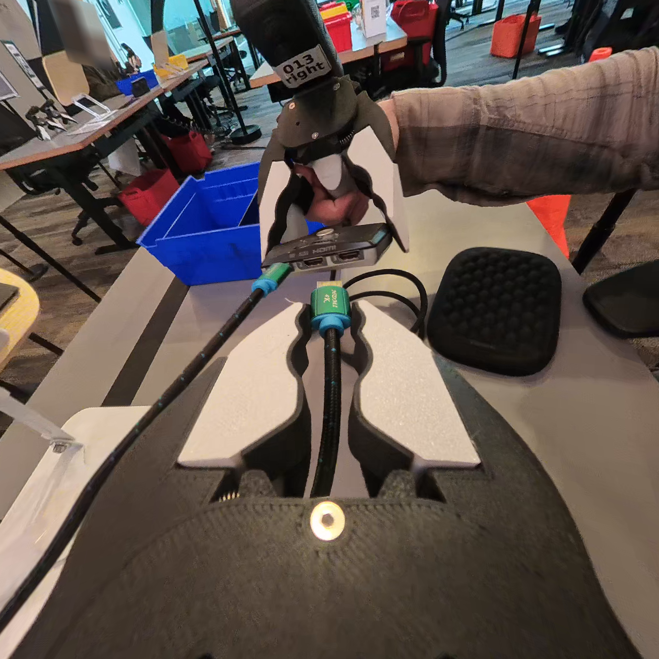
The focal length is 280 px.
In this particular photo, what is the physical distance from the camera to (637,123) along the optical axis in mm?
246

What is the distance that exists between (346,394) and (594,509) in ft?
0.709

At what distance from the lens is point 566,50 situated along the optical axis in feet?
9.482

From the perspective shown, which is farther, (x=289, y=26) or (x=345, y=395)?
(x=345, y=395)

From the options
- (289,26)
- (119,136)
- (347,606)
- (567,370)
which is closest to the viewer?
(347,606)

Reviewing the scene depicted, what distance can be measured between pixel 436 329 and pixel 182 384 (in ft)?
0.866

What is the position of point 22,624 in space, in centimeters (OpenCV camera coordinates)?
(-26.3, 25.2, 23.6)

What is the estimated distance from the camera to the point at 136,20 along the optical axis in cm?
468.3

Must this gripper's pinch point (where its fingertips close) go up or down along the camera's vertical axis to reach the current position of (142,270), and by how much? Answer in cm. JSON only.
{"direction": "up", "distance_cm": 10.7}

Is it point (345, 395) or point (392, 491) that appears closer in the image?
point (392, 491)

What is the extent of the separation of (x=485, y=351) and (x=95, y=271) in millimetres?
2743

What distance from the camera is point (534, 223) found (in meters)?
0.407

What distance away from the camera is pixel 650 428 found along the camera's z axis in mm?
233

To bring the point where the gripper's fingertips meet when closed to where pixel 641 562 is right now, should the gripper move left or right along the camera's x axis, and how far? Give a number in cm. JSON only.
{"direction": "right", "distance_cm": 21.3}

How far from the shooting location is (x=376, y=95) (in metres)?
2.103

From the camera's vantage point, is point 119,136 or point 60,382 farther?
point 119,136

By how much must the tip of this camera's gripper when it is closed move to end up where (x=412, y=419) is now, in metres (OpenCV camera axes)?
(0.021, 0.034, -0.071)

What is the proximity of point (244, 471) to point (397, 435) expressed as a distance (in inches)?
1.44

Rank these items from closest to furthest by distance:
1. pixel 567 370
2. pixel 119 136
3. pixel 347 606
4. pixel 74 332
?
pixel 347 606 → pixel 567 370 → pixel 74 332 → pixel 119 136

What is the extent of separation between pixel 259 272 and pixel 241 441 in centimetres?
41.2

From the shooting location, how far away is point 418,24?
5.453 ft

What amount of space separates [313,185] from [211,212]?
400 millimetres

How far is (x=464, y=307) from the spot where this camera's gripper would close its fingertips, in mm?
238

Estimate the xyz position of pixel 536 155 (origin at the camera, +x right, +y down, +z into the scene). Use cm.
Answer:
(20.3, -17.0, 27.1)

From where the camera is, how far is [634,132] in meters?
0.249

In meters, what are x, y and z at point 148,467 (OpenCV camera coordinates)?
(-0.040, 0.031, 0.061)

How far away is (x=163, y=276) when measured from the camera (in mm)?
529
